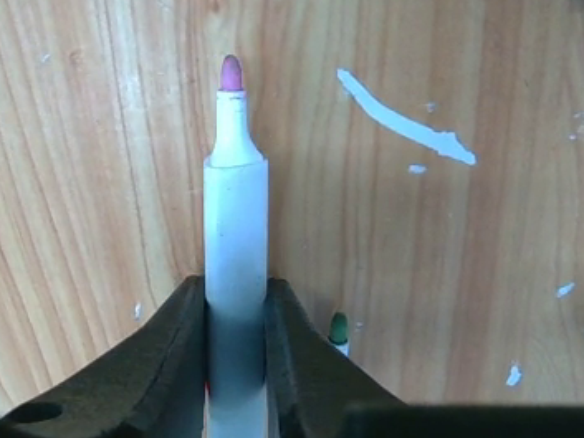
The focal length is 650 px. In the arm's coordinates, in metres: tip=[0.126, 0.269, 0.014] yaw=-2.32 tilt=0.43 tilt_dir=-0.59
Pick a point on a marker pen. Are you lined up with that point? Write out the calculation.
Marker pen: pixel (234, 167)
Spot straight below the gripper: (236, 297)
Error right in the picture ~ 0.002 m
Error up in the picture ~ 0.036 m
Picture right, in the arm's axes = (cos(yaw), sin(yaw)) = (cos(-2.32), sin(-2.32)) = (-0.681, -0.732)
Picture up, in the arm's axes = (-sin(yaw), cos(yaw)) = (0.732, -0.681)
Move = error right * picture right + error up * picture up = 0.002 * (-0.681, -0.732) + 0.036 * (0.732, -0.681) = (0.025, -0.026) m
Goal = tip + move = (0.126, 0.269) + (0.025, -0.026) = (0.151, 0.243) m
Distance to move = sqrt(0.025**2 + (-0.026)**2) = 0.036 m
Lined up (within 0.02 m)? 0.036 >= 0.02, so no
